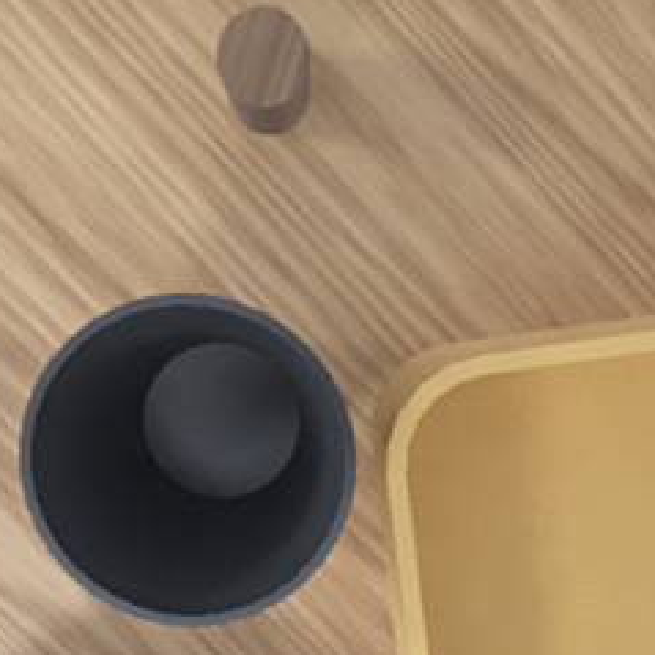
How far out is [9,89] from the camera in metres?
0.342

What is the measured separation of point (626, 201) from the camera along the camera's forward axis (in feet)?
1.139

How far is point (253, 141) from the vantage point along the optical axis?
0.344 metres

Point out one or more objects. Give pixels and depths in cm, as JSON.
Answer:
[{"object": "cup", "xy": [187, 459], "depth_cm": 34.1}, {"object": "cylinder", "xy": [264, 69], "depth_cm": 29.6}, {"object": "bin", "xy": [628, 623], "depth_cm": 34.7}]

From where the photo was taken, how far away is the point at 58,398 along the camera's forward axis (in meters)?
0.255

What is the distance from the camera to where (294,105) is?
312 mm

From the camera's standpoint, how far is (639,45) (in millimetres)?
346
